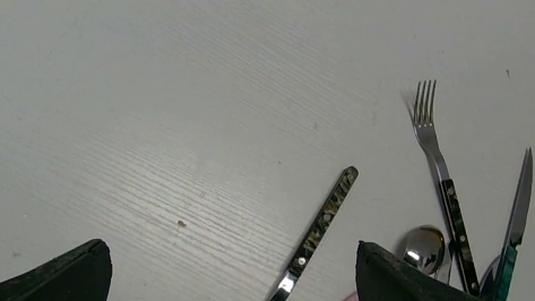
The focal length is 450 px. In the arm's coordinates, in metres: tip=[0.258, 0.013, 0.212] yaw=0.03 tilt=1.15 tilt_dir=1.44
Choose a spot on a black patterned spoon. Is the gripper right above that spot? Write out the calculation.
Black patterned spoon: pixel (300, 266)
Where the gripper would land: (151, 283)
Offset right in the picture ≈ 0.118 m
Offset up in the picture ≈ 0.014 m
Picture right, in the arm's axes = (cos(yaw), sin(yaw)) = (cos(0.03), sin(0.03)) = (1.000, 0.030)
Picture up, in the arm's axes = (-sin(yaw), cos(yaw)) = (-0.030, 1.000)
Move = offset right × picture right + offset up × picture up = 0.118 × (1.000, 0.030) + 0.014 × (-0.030, 1.000) = (0.118, 0.018) m
Goal = tip + move = (0.258, 0.013) + (0.118, 0.018) = (0.376, 0.031) m
Distance to move = √(0.118² + 0.018²) = 0.119 m
Lined up (within 0.02 m)? 0.119 ≥ 0.02, so no
